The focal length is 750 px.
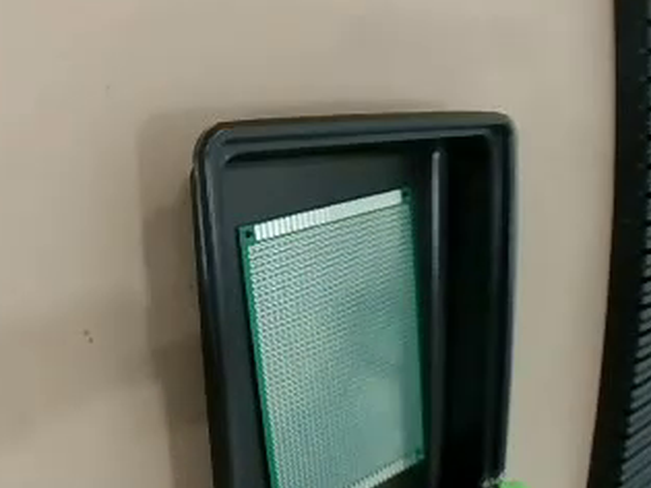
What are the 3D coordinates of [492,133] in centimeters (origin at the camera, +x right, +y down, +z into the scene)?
(6.1, -4.1, 26.6)

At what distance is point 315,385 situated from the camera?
260mm

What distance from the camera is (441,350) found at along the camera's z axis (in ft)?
0.969

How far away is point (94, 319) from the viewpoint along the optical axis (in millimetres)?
204

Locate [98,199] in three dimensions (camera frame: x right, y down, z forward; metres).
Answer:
(-0.063, -0.013, 0.201)

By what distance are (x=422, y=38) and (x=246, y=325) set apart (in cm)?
12.7

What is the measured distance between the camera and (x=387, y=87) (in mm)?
267

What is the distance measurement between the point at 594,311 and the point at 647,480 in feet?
0.445

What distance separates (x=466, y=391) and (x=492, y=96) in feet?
0.405

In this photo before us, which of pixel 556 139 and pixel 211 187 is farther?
pixel 556 139

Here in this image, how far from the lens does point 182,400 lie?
22.7 centimetres

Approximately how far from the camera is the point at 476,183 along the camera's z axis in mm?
274

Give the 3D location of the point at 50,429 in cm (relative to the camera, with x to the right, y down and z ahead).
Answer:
(-7.8, 5.2, 19.8)

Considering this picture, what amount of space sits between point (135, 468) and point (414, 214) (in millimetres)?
137

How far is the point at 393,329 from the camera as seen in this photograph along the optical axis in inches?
11.11

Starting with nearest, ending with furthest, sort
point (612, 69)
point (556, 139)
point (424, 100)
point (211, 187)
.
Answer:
point (211, 187) → point (424, 100) → point (556, 139) → point (612, 69)

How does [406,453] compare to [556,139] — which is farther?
[556,139]

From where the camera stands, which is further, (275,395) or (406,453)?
(406,453)

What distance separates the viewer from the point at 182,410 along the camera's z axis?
22.7cm

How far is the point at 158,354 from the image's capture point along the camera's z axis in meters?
0.219

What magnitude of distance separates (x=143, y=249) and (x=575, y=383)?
26.8 cm

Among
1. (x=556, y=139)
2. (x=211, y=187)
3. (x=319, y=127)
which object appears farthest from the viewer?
(x=556, y=139)

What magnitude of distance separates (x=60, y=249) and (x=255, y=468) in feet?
0.343
